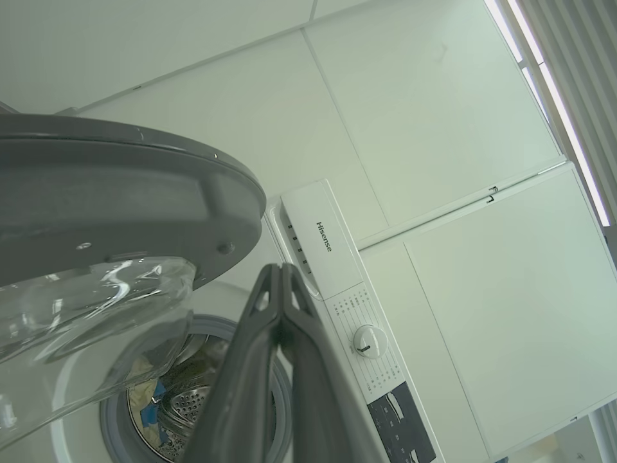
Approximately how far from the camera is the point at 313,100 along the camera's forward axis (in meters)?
1.014

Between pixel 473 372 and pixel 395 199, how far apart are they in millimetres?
598

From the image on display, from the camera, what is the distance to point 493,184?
106.7 centimetres

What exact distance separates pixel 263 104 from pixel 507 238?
2.943 ft

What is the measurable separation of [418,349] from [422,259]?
281 mm

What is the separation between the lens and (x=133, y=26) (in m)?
0.745

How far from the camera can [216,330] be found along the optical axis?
53.2cm

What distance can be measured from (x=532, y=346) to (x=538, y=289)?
18.4cm

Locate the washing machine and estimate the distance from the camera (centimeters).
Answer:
(338, 270), 49.3 centimeters

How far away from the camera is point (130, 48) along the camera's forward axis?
806mm

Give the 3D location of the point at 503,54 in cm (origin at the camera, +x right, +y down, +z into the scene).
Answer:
(65.8, -59.9, 109.1)

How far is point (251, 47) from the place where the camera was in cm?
99.9

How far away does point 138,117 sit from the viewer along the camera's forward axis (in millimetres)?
954

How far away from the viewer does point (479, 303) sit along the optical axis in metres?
1.056

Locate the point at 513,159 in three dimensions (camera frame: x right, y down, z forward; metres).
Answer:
(0.667, -0.234, 1.077)
